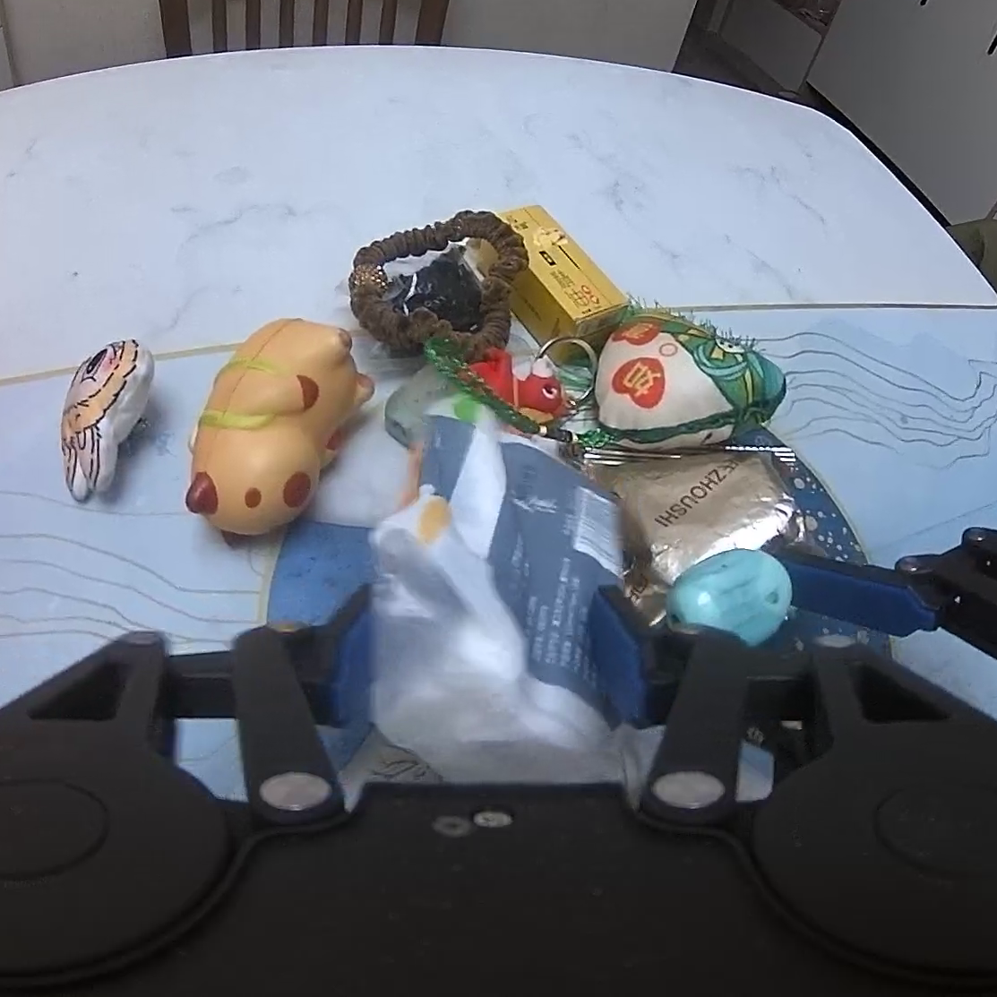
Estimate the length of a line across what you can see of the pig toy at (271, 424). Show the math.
Real span ~ 7.5 cm
Endpoints: (214, 528), (328, 324)
Span in pixels = sqrt((328 - 214)**2 + (528 - 324)**2) = 234 px
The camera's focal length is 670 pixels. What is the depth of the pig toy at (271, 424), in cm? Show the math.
Depth = focal length * real span / span in pixels = 670 * 7.5 / 234 = 21.5 cm
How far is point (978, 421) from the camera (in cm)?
33.0
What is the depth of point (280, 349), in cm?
20.6
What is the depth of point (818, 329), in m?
0.34
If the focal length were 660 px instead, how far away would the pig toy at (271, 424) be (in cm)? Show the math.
Depth = focal length * real span / span in pixels = 660 * 7.5 / 234 = 21.2 cm
